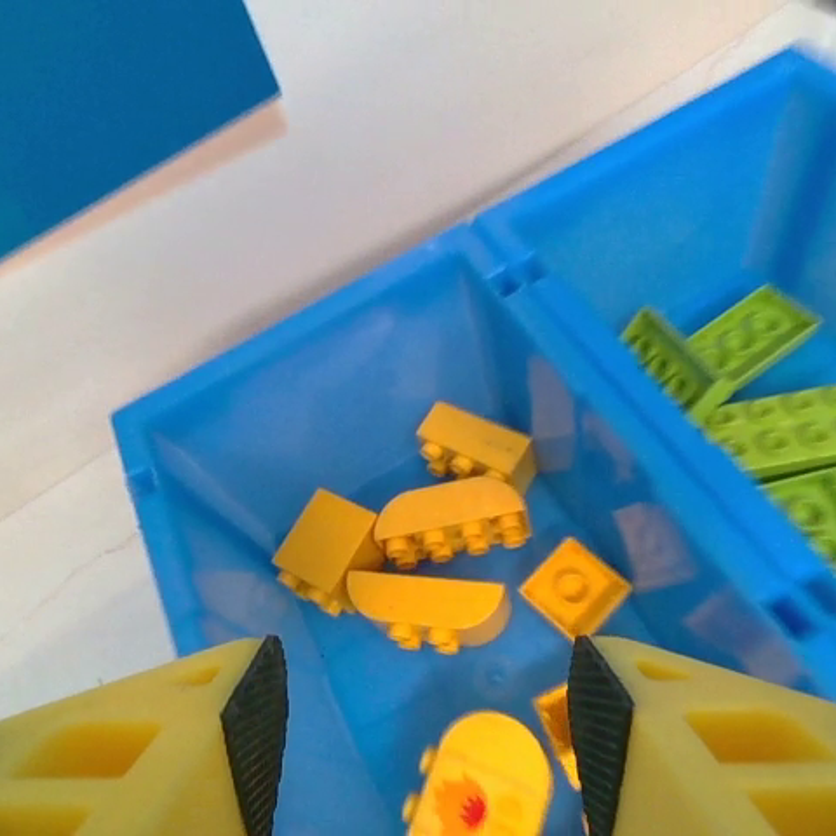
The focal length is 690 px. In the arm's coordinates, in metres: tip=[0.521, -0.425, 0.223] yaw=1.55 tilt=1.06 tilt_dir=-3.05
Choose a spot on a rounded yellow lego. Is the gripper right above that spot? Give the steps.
Rounded yellow lego: at (490, 782)
Spot straight below the gripper: (524, 793)
Error right in the picture ≈ -0.011 m
Error up in the picture ≈ 0.004 m
Picture right, in the arm's axes = (cos(yaw), sin(yaw)) = (cos(1.55), sin(1.55)) = (0.021, 1.000)
Picture up, in the arm's axes = (-sin(yaw), cos(yaw)) = (-1.000, 0.021)
Move = error right × picture right + error up × picture up = -0.011 × (0.021, 1.000) + 0.004 × (-1.000, 0.021) = (-0.004, -0.011) m
Goal = tip + move = (0.521, -0.425) + (-0.004, -0.011) = (0.517, -0.436) m
Length of the move = √((-0.004)² + (-0.011)²) = 0.012 m
Lined up (within 0.02 m)? 0.012 < 0.02, so yes
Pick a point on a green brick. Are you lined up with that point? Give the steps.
Green brick: at (810, 427)
Spot straight below the gripper: (524, 793)
Error right in the picture ≈ 0.128 m
Error up in the picture ≈ 0.129 m
Picture right, in the arm's axes = (cos(yaw), sin(yaw)) = (cos(1.55), sin(1.55)) = (0.021, 1.000)
Picture up, in the arm's axes = (-sin(yaw), cos(yaw)) = (-1.000, 0.021)
Move = error right × picture right + error up × picture up = 0.128 × (0.021, 1.000) + 0.129 × (-1.000, 0.021) = (-0.126, 0.131) m
Goal = tip + move = (0.521, -0.425) + (-0.126, 0.131) = (0.395, -0.294) m
Length of the move = √((-0.126)² + 0.131²) = 0.182 m
Lined up (within 0.02 m)? 0.182 ≥ 0.02, so no
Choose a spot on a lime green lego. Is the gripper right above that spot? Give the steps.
Lime green lego: at (765, 326)
Spot straight below the gripper: (524, 793)
Error right in the picture ≈ 0.131 m
Error up in the picture ≈ 0.194 m
Picture right, in the arm's axes = (cos(yaw), sin(yaw)) = (cos(1.55), sin(1.55)) = (0.021, 1.000)
Picture up, in the arm's axes = (-sin(yaw), cos(yaw)) = (-1.000, 0.021)
Move = error right × picture right + error up × picture up = 0.131 × (0.021, 1.000) + 0.194 × (-1.000, 0.021) = (-0.191, 0.135) m
Goal = tip + move = (0.521, -0.425) + (-0.191, 0.135) = (0.330, -0.290) m
Length of the move = √((-0.191)² + 0.135²) = 0.234 m
Lined up (within 0.02 m)? 0.234 ≥ 0.02, so no
